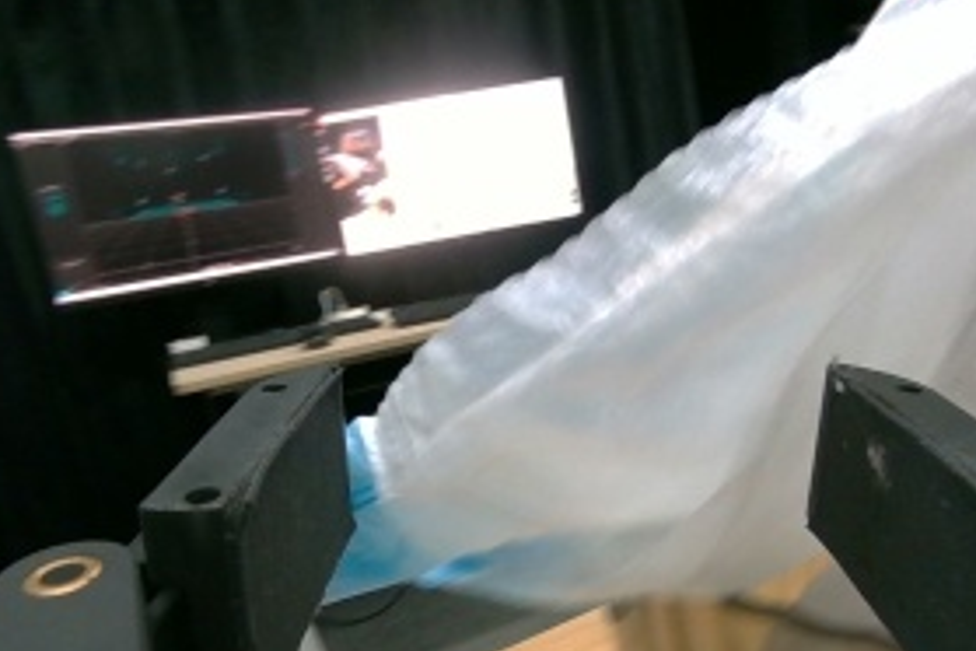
width of the monitor at pixel 180,204, in cm? Just the number.
33.5

Which sits closer to the camera, the monitor at pixel 180,204 or the bag, in this frame?
bag

Tell me how long the monitor at pixel 180,204 is, end to end. (Unit: cm) Just the number.
57.9

